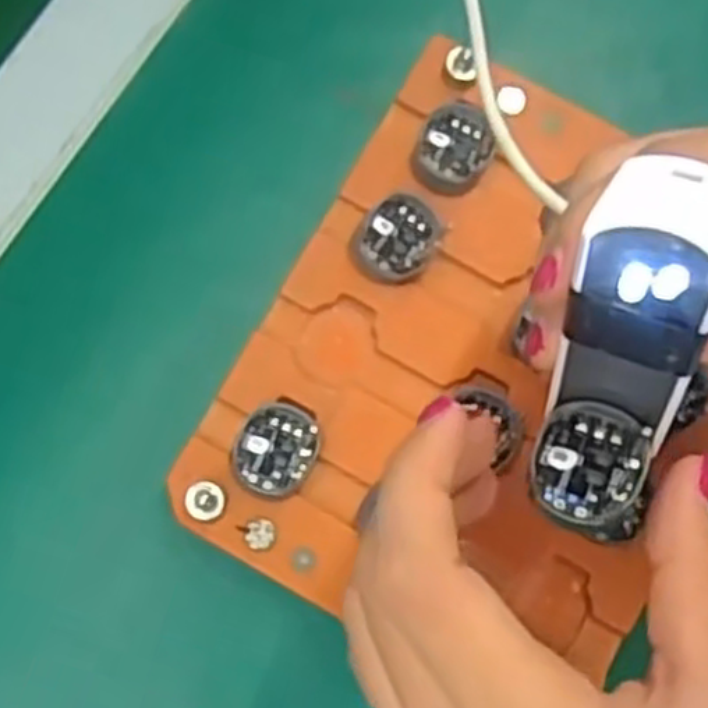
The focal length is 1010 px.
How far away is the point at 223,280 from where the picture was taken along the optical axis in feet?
1.147

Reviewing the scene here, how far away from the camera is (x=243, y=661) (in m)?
0.326

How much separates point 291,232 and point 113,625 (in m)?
0.146

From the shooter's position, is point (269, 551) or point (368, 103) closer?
point (269, 551)

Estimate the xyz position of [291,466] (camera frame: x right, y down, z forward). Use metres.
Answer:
(-0.020, 0.035, 0.319)

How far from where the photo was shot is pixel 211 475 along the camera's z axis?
32.1 cm

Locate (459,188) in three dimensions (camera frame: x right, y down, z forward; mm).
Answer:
(35, -55, 344)

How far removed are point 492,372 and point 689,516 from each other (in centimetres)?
11.7

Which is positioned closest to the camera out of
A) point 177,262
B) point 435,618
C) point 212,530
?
point 435,618

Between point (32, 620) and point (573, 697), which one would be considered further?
point (32, 620)

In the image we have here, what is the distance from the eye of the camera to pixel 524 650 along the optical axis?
190 millimetres

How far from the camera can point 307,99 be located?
36.9 cm

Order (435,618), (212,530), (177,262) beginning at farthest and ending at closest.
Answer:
1. (177,262)
2. (212,530)
3. (435,618)

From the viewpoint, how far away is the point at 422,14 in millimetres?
371

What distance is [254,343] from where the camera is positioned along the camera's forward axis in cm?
33.3

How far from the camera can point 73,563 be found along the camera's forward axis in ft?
1.072

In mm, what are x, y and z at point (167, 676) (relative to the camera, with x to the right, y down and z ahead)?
(-60, 105, 323)

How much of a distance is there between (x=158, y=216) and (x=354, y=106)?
81 millimetres

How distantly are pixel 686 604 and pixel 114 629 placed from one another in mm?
186

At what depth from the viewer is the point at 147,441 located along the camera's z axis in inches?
13.35

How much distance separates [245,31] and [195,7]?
0.066ft

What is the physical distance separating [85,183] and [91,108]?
28mm

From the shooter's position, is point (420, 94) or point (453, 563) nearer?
point (453, 563)
